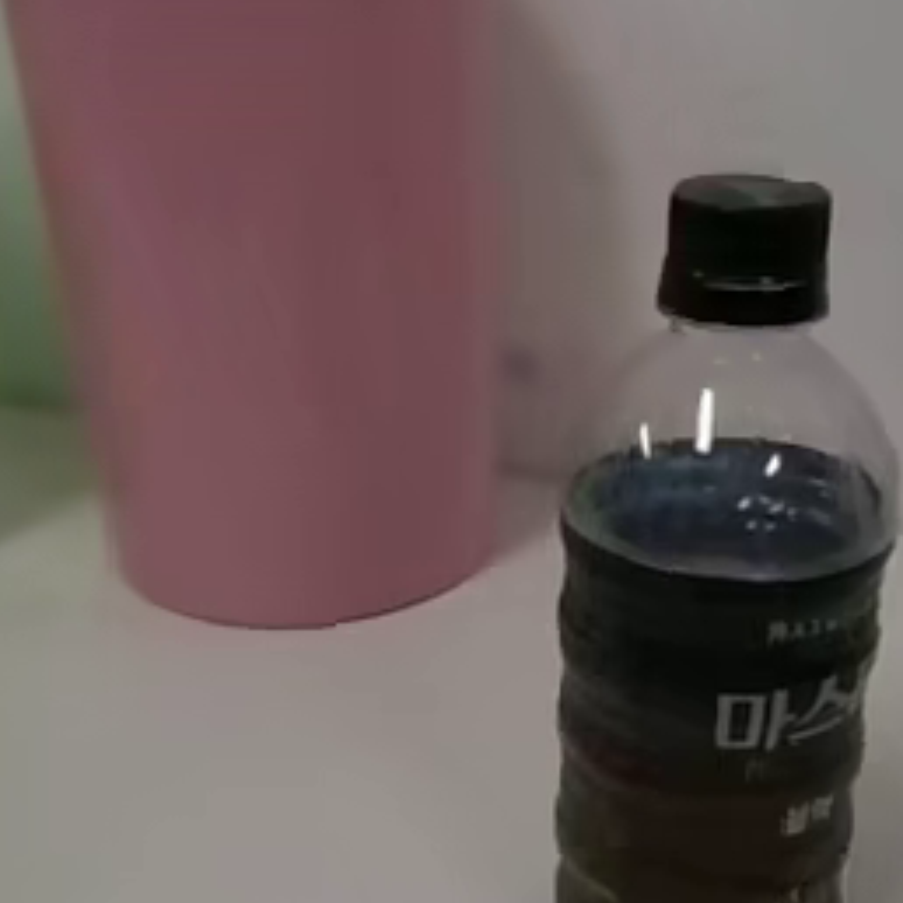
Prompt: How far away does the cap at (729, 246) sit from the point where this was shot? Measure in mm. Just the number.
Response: 240

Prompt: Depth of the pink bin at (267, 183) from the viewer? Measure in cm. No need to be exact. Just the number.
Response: 40

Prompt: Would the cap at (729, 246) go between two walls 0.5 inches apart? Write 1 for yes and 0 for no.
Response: 0

